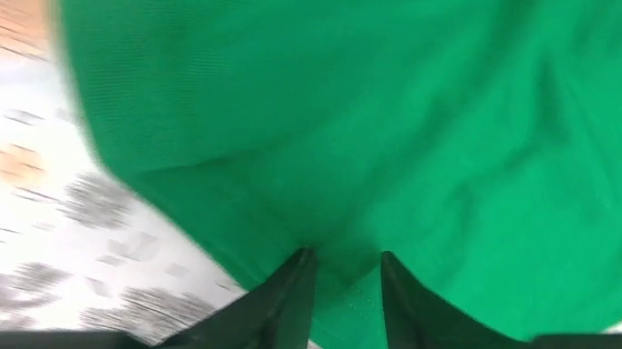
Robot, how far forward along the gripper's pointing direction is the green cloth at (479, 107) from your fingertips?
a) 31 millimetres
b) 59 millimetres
a)
